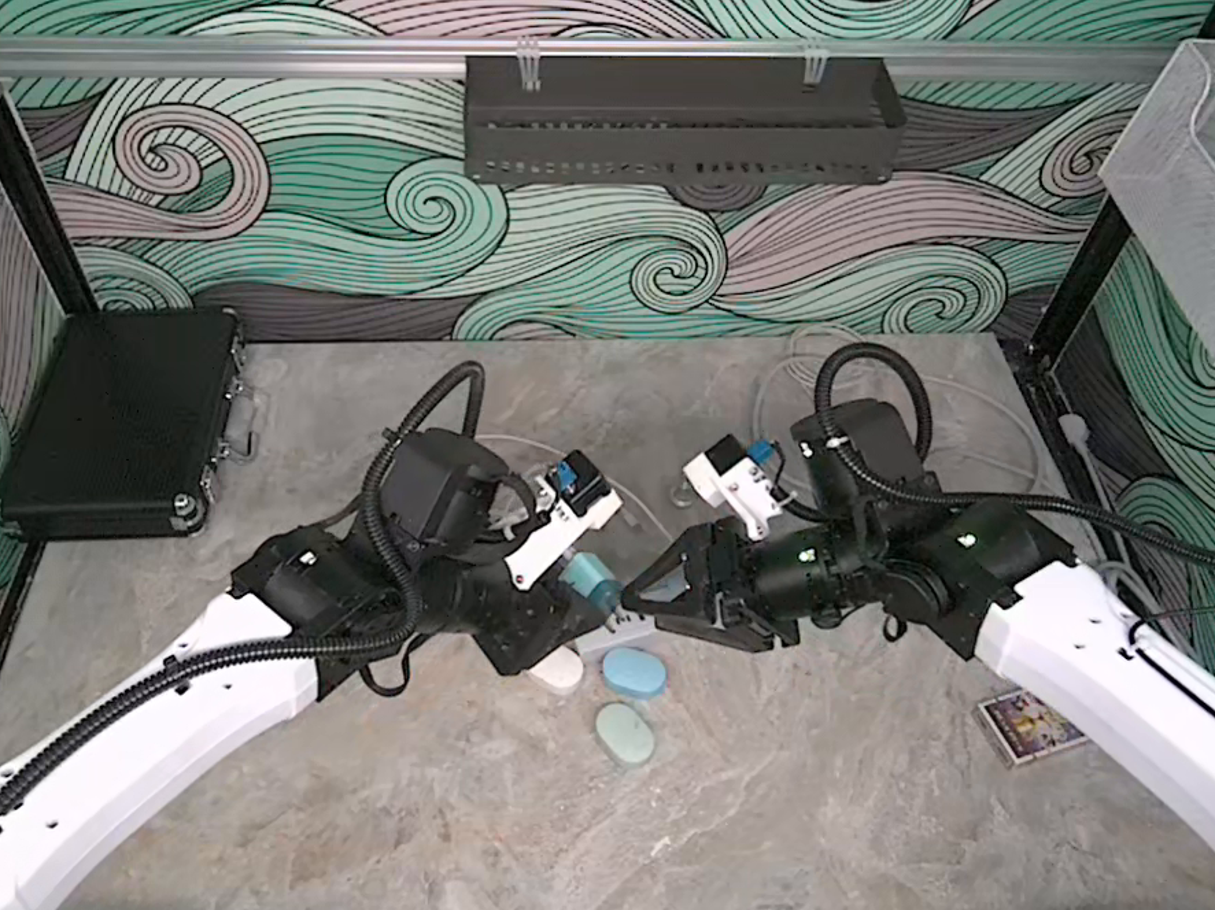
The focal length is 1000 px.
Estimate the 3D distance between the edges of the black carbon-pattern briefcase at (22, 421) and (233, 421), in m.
0.227
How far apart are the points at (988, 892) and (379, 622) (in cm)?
61.3
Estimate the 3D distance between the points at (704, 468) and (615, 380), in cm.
49.0
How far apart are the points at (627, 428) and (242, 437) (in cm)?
44.4
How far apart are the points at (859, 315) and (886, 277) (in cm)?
6.0
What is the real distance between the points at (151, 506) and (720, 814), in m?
0.634
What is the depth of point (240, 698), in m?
0.483
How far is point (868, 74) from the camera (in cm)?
96.2
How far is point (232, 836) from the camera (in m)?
0.860
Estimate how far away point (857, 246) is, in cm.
117.0
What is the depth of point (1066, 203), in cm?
112.4
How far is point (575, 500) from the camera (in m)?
0.645
